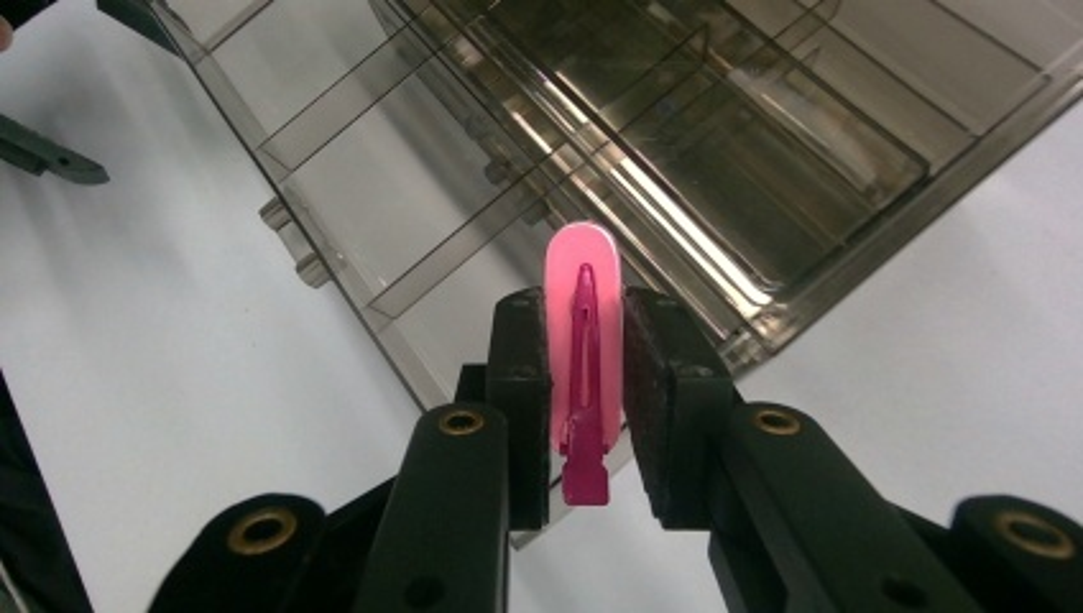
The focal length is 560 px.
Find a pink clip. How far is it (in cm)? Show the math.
Location: (583, 312)
Edges: (579, 223), (593, 504)
Size in the image = √((593 − 579)² + (504 − 223)²) = 281 px
True size ≈ 4.7 cm
Distance from the camera = focal length × true size ÷ size in the image = 560 × 4.7 ÷ 281 = 9.4 cm
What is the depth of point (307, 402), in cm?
24.7
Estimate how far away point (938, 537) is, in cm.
6.1
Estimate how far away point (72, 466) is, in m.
0.26
